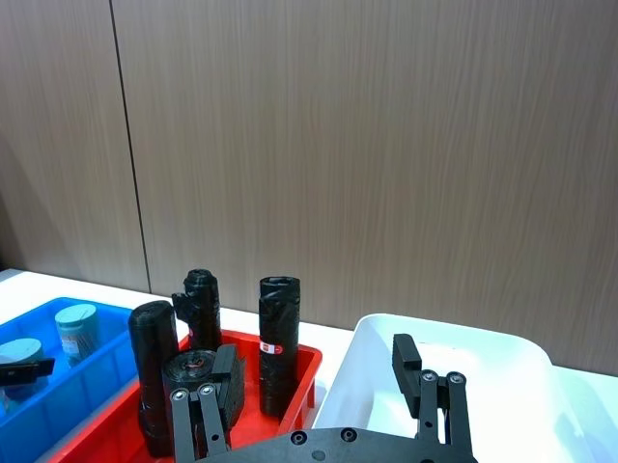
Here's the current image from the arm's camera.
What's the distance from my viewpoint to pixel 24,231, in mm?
Around 795mm.

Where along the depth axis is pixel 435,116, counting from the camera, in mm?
The depth is 496mm.

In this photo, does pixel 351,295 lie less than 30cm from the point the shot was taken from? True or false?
false

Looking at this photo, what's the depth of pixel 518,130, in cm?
46.9cm from the camera.

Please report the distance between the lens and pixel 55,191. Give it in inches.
Its depth is about 29.0in.

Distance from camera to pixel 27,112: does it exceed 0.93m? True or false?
false

